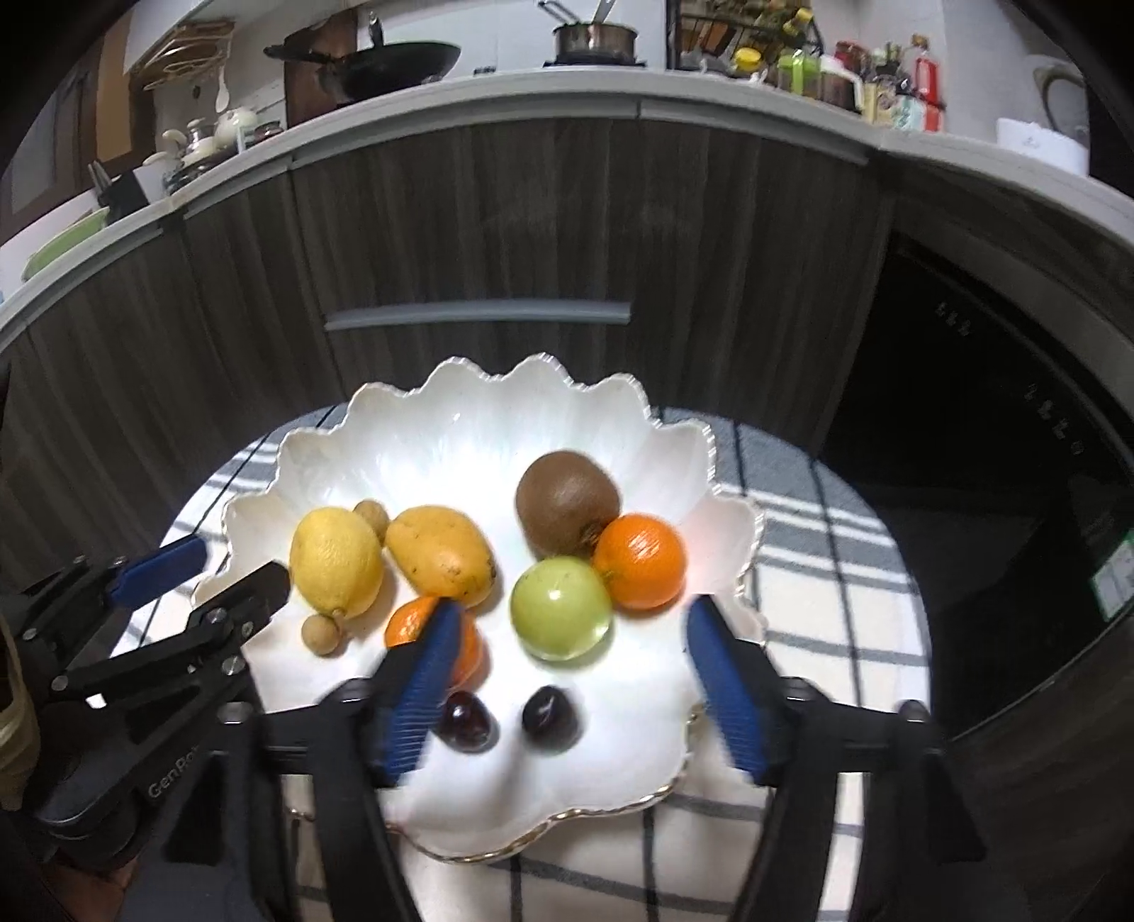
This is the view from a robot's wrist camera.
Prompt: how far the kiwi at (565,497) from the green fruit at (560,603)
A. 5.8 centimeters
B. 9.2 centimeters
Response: A

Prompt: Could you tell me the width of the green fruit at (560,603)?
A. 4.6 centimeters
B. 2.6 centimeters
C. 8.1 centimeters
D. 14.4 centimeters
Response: A

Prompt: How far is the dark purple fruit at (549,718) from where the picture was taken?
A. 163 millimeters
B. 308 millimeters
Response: A

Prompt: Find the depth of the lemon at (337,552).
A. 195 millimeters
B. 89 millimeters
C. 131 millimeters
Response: A

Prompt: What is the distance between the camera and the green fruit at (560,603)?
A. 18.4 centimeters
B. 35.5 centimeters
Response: A

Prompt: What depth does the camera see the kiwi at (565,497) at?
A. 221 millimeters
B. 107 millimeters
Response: A

